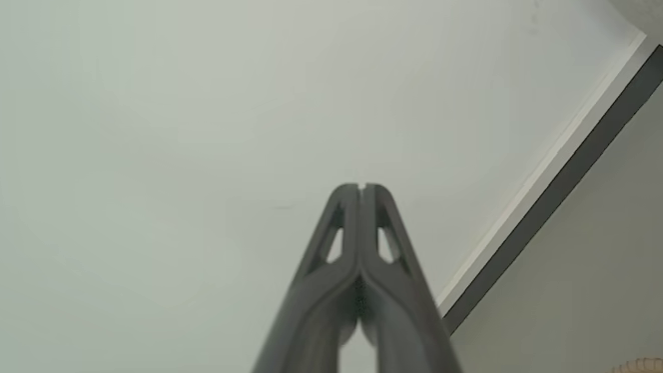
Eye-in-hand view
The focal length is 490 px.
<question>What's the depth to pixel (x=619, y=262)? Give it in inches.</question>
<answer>Its depth is about 22.8 in.</answer>
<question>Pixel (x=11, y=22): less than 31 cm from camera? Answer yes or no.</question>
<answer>No.</answer>
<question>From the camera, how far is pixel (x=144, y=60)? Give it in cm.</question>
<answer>That's 55.5 cm.</answer>
